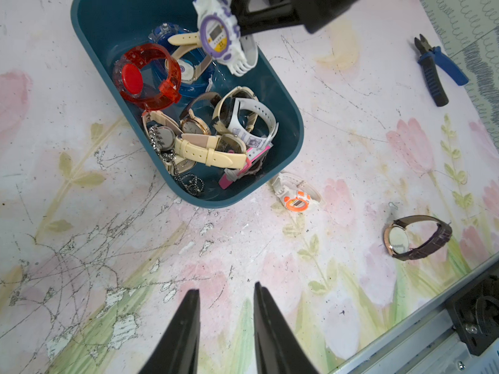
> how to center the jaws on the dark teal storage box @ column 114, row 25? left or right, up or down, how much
13.0 centimeters left and 13.0 centimeters up
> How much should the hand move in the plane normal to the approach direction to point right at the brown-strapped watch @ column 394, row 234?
25.2 centimeters right and 12.0 centimeters down
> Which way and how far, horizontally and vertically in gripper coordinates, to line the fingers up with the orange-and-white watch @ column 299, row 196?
8.6 centimeters right and 3.9 centimeters down
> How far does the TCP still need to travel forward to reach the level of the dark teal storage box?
approx. 22.9 centimeters
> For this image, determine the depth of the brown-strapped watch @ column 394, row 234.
approx. 31.5 centimeters
